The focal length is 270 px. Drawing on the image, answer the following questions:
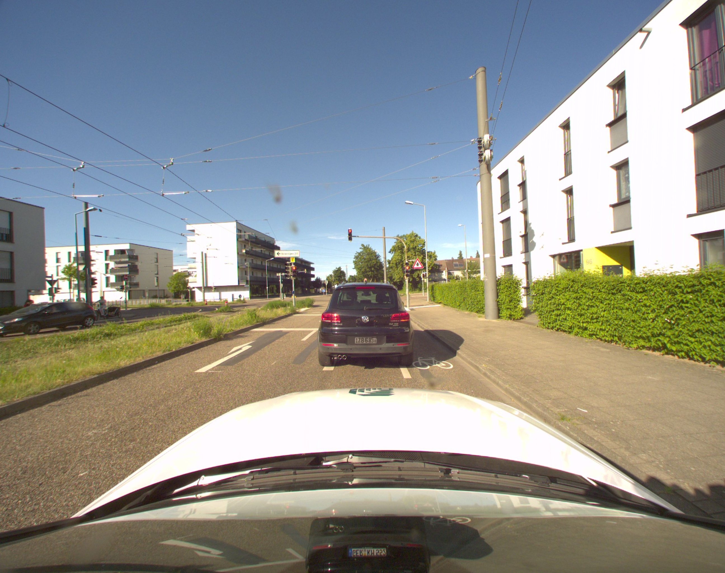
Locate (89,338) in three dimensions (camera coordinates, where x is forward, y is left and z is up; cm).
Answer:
(947, 973, -186)

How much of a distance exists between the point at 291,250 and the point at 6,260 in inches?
824

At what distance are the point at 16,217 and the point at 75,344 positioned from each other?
72.1 feet

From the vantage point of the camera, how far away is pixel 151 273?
64.5m

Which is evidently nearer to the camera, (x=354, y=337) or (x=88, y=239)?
(x=354, y=337)

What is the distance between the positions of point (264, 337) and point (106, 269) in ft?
245

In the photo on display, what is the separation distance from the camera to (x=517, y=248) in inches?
614

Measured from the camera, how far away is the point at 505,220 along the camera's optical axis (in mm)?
17296

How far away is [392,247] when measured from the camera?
53964 mm

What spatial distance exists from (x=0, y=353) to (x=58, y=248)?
79.0m

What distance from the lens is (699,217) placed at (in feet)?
23.2

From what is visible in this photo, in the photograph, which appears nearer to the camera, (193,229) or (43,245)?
(43,245)

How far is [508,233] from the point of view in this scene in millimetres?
17016

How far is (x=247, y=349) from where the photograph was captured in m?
6.83

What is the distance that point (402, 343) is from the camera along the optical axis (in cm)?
479

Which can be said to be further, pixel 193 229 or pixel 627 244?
pixel 193 229

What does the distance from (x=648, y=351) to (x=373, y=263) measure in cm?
6217

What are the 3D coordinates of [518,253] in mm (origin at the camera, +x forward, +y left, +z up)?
(15577, -8651, 1759)

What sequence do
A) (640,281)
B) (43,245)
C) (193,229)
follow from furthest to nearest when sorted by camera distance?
(193,229) → (43,245) → (640,281)

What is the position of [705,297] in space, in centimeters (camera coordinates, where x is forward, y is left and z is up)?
(417, -521, -19)

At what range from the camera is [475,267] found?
61590mm

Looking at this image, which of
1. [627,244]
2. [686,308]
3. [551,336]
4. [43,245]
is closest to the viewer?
[686,308]

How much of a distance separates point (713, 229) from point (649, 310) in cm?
420
